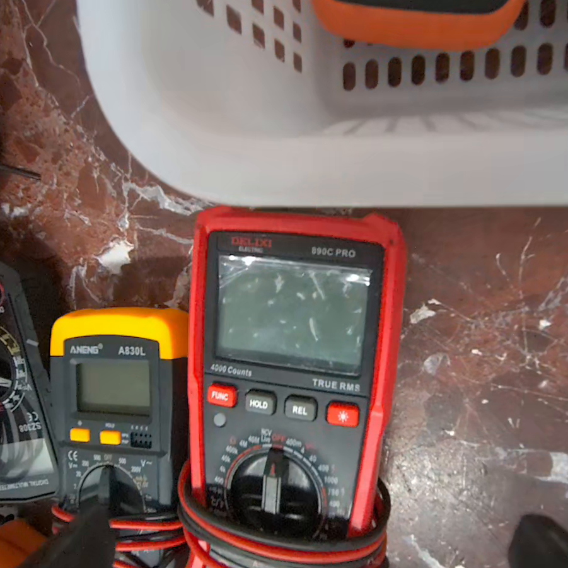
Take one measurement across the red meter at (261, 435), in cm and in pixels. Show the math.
Actual span ≈ 7.5 cm
Edges: (189, 432), (381, 442)
Span in pixels = sqrt((381 - 189)^2 + (442 - 432)^2) = 192 px
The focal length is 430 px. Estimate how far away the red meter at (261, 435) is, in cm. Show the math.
Distance = focal length * actual span / span in pixels = 430 * 7.5 / 192 = 16.8 cm
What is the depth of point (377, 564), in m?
0.165
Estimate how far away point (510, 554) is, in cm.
9.9
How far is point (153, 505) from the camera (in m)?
0.191
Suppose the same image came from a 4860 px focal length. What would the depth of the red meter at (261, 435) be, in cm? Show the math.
Distance = focal length * actual span / span in pixels = 4860 * 7.5 / 192 = 189.8 cm
